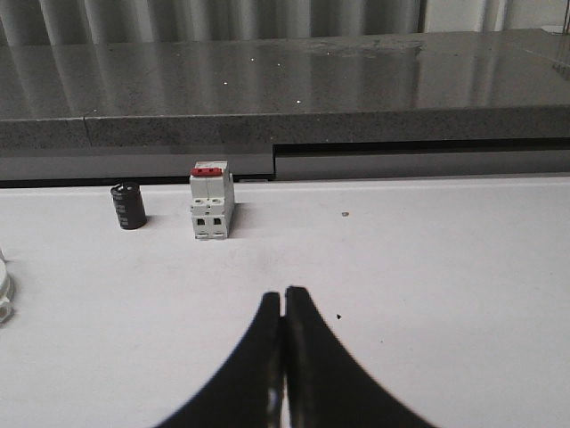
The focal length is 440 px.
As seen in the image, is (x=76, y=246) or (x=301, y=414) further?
(x=76, y=246)

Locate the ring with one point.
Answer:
(4, 289)

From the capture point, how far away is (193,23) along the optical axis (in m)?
1.009

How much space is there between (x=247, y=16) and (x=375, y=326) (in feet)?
2.755

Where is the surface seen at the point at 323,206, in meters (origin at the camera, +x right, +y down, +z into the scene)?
(0.050, 0.003, 0.525)

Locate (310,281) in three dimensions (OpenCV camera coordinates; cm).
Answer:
(2.6, 7.1, 40.3)

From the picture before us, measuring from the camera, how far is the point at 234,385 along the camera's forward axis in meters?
0.072

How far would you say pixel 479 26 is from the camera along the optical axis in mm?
1015

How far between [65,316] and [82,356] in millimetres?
55

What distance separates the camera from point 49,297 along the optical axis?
399 mm

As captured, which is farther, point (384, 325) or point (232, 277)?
point (232, 277)

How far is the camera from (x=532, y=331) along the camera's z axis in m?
0.340

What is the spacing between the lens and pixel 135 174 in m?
0.590

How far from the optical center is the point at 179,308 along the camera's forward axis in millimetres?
379

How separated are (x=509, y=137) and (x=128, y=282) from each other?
0.460m

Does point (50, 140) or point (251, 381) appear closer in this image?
point (251, 381)

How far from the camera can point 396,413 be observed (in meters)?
0.063

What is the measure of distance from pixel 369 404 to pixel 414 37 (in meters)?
1.010
